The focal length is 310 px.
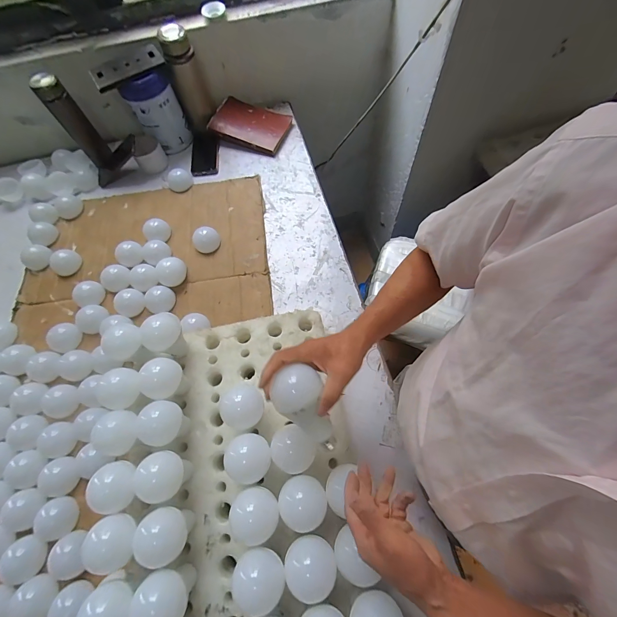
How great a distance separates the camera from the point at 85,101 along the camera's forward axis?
0.84m

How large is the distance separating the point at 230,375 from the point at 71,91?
87.7 centimetres

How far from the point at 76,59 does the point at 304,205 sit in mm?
668

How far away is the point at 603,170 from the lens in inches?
7.47

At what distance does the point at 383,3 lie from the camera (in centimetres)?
80.3

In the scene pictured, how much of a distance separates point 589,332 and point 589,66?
1.07m

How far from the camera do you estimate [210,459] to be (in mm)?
515

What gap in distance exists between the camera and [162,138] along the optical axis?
865 mm

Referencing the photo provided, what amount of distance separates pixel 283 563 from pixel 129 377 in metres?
0.35

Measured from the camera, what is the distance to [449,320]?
0.88m

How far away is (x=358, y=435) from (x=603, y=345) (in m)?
0.46

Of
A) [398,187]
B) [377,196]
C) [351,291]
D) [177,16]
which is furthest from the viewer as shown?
[377,196]

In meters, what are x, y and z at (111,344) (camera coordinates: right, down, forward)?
(-0.335, 0.060, 0.522)

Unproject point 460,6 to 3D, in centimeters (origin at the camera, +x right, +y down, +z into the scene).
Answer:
(30.1, -59.6, 60.7)

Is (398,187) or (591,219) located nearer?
(591,219)

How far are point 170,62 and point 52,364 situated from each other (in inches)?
29.89

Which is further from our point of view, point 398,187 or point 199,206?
point 398,187

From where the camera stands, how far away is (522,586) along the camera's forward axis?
1.069 feet

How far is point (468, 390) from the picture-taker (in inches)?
11.56

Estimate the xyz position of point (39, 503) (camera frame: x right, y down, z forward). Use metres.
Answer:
(-0.487, 0.353, 0.557)

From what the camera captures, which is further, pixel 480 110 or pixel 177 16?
pixel 480 110

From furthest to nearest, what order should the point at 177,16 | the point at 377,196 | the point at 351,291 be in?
the point at 377,196, the point at 177,16, the point at 351,291

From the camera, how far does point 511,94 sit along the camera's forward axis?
832 millimetres
